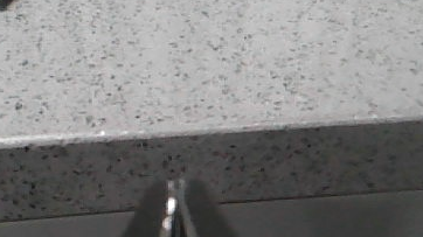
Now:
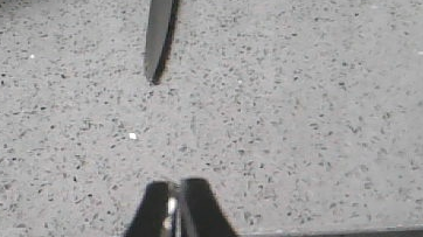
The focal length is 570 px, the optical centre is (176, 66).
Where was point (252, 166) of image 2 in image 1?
[102, 77]
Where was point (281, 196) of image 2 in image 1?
[130, 102]
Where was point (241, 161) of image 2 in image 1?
[90, 73]
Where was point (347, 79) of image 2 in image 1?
[210, 9]
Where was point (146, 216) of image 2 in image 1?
on the gripper
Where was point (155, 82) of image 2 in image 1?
[2, 9]
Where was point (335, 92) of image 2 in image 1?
[198, 19]
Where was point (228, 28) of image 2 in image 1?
out of view
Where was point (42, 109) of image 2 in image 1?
out of view
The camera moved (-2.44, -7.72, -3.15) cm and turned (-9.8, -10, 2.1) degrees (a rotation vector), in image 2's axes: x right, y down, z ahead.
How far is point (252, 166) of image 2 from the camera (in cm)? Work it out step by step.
In image 1: (102, 77)
Lens distortion: small
Without the rotation = (102, 77) rotated by (9.8, 10, -2.1) degrees = (201, -20)
Shift in y = -20 - 166 = -186 px
Pixels from centre = -20 - 66 = -86 px
Depth = (focal length * move down - pixels from centre * move ahead) / shift = (570 * (-7.72) - (-86) * (-3.15)) / (-186) = (-4400.4 - 270.9) / (-186) = -4671.3 / (-186) = 25.1 cm
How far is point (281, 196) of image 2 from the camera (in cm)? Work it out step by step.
In image 1: (130, 102)
Lens distortion: small
Without the rotation = (130, 102) rotated by (9.8, 10, -2.1) degrees = (230, 4)
Shift in y = 4 - 196 = -192 px
Pixels from centre = 4 - 66 = -62 px
Depth = (focal length * move down - pixels from centre * move ahead) / shift = (570 * (-7.72) - (-62) * (-3.15)) / (-192) = (-4400.4 - 195.3) / (-192) = -4595.7 / (-192) = 23.9 cm
